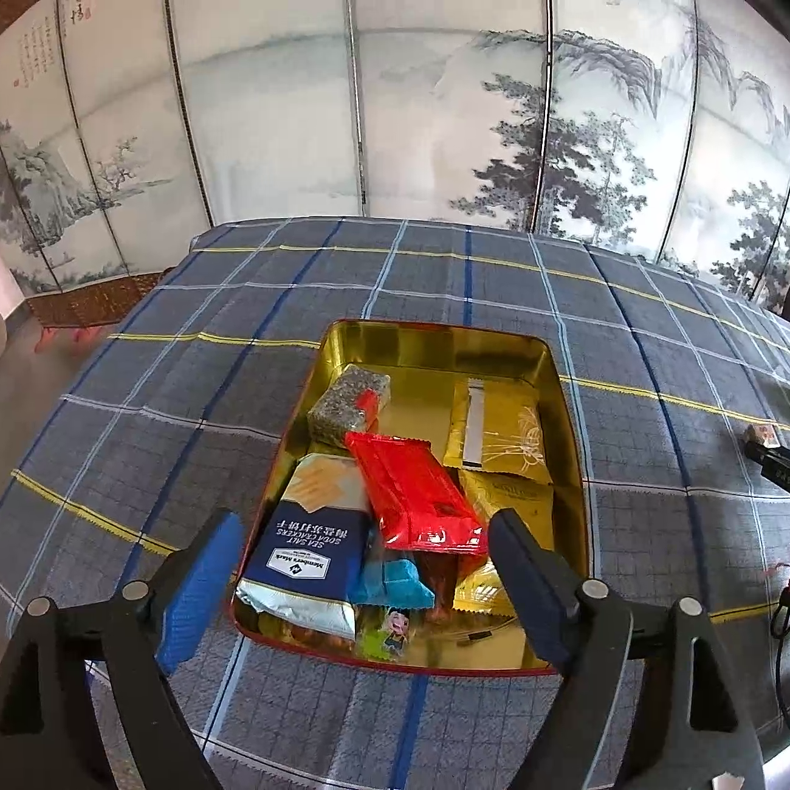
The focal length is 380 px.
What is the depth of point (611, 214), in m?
0.805
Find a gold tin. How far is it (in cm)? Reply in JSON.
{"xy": [564, 428], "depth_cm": 22.0}
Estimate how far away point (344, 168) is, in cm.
89.7
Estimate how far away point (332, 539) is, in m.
0.187
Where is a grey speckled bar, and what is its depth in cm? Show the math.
Pixel: (344, 403)
Endpoints: (322, 442), (378, 372)
Span in the image = √((378 − 322)² + (442 − 372)²) = 90 px
Real span ≈ 6.7 cm
Distance from the camera = focal length × real span ÷ span in the image = 380 × 6.7 ÷ 90 = 28.3 cm
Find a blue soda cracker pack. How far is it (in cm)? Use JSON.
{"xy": [304, 547], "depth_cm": 18.1}
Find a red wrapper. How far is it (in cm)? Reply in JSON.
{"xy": [415, 498], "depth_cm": 18.9}
